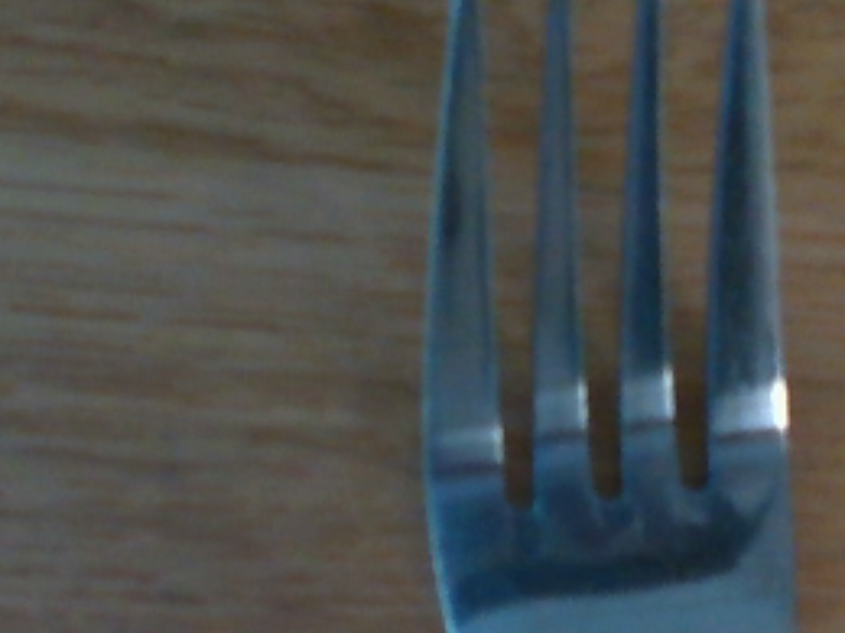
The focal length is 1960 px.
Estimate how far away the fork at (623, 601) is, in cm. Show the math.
Actual size ~ 2.6 cm
Edge pixels: (445, 610), (792, 594)
Size in the image = sqrt((792 - 445)**2 + (610 - 594)**2) = 347 px
Depth = focal length * actual size / size in the image = 1960 * 2.6 / 347 = 14.7 cm
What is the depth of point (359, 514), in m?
0.153
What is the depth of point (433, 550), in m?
0.152
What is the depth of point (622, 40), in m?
0.157
